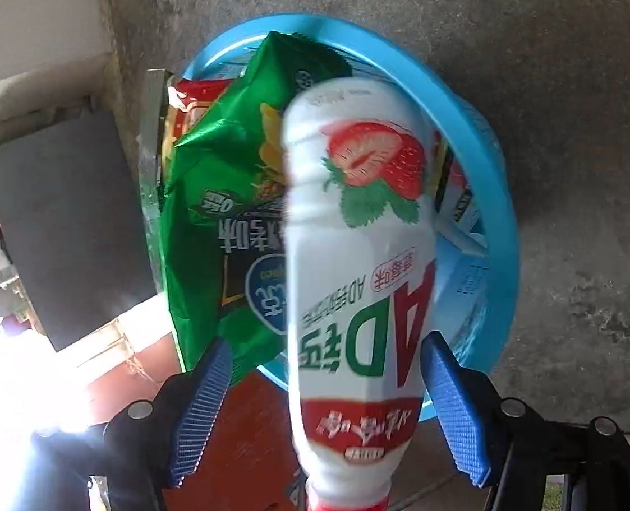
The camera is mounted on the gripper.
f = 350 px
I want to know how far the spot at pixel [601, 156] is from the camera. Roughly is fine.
21 cm or so.

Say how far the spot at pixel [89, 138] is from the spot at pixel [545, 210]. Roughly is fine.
97 cm or so.

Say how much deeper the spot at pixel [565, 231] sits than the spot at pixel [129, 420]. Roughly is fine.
18 cm farther.

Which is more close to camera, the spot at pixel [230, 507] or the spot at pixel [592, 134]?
The spot at pixel [592, 134] is closer.

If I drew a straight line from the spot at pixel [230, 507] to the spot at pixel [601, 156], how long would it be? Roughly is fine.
The distance is about 90 cm.

